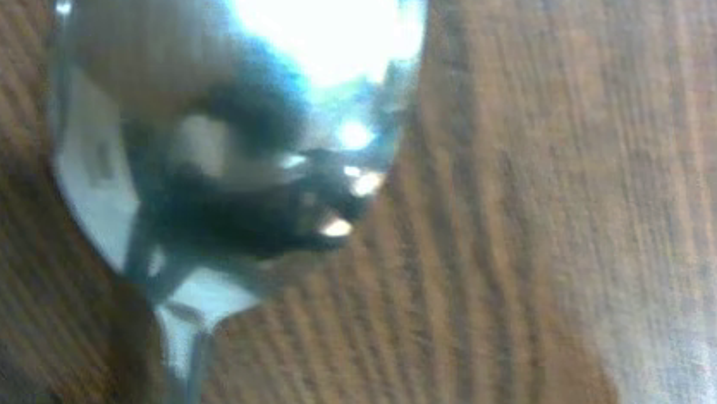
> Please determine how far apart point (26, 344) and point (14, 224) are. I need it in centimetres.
2.1 cm
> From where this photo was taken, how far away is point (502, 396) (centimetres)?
9.4 cm
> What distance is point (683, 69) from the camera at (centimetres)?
7.7 cm
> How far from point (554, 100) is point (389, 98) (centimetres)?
2.2 cm
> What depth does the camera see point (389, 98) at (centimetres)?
7.5 cm
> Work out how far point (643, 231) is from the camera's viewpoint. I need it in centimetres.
8.4 cm
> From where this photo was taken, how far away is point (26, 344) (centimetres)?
8.7 cm
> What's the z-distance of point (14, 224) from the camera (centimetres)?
8.0 cm
